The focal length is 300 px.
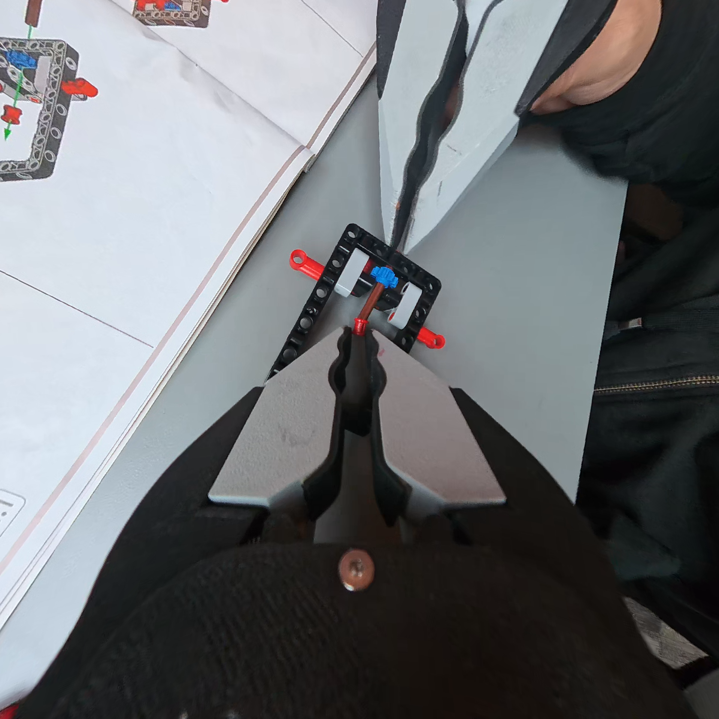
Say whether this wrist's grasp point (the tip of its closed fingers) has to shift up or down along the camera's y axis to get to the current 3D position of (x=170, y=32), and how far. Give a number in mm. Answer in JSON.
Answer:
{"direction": "up", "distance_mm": 144}

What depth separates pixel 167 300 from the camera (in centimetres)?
12.9

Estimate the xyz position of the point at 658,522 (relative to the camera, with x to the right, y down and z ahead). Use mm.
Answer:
(205, 112, 206)

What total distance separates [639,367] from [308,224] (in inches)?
10.76

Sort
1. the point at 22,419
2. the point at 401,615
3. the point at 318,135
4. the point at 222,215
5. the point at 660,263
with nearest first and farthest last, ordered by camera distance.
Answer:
the point at 401,615, the point at 22,419, the point at 222,215, the point at 318,135, the point at 660,263

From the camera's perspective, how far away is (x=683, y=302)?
23.0 cm

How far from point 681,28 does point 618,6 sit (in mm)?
62

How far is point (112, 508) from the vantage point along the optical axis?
11.4 centimetres

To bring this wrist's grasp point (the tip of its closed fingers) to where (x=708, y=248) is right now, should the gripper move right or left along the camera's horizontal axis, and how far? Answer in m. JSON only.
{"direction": "right", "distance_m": 0.271}

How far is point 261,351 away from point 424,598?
11.9cm

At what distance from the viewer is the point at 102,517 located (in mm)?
112

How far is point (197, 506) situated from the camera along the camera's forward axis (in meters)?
0.063

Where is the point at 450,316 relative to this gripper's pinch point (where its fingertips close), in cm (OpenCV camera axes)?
(5.7, -1.2, 3.6)

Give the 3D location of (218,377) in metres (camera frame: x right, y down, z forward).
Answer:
(-0.063, 0.008, 0.135)

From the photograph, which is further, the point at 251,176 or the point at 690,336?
the point at 690,336

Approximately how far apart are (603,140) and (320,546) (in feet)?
1.060

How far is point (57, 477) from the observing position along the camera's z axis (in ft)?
0.357

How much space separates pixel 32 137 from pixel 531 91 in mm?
192

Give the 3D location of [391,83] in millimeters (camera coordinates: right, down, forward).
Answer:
(14, -121, 132)

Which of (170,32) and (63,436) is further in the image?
(170,32)

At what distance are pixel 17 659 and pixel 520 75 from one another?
0.266 m

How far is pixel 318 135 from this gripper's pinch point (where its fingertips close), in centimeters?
11.4

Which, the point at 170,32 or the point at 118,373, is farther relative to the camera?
the point at 170,32

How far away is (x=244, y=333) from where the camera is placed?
142 millimetres

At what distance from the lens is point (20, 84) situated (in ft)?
0.386

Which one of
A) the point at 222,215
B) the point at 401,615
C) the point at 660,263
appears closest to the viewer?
the point at 401,615

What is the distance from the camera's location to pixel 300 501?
0.067 meters
